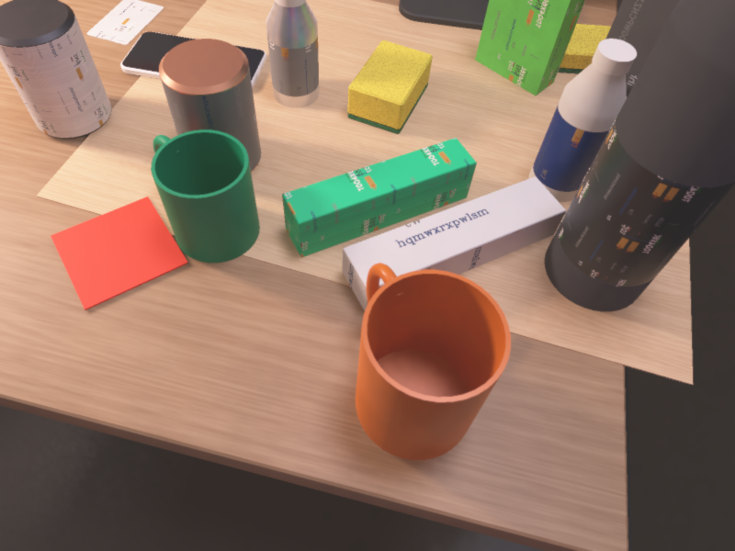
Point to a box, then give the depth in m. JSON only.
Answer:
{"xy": [458, 235], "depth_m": 0.475}

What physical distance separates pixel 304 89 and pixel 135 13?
0.894 ft

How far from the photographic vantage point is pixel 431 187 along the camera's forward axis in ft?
1.66

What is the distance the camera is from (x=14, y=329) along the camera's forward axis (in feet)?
1.47

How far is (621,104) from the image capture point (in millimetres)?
465

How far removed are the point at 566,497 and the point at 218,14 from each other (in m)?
0.66

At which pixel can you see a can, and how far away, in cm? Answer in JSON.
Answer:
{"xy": [52, 68], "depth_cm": 50.0}

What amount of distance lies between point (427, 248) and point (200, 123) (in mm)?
220

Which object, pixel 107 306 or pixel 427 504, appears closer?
pixel 427 504

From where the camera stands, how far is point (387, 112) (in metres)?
0.57

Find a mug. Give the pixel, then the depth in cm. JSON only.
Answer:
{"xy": [426, 356], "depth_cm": 44.7}

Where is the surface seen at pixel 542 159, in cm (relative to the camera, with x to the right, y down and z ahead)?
(16.5, -11.0, 53.1)

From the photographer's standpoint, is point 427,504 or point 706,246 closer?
point 427,504

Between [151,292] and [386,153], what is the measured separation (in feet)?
0.87

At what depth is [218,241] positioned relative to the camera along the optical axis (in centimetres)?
46.7

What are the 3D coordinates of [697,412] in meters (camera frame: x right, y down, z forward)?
(0.528, 0.220, 0.900)

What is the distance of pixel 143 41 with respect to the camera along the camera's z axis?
0.65 metres

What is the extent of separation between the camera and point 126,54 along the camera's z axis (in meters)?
0.65

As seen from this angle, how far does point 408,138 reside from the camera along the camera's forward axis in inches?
23.30

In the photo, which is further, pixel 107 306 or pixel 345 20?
pixel 345 20
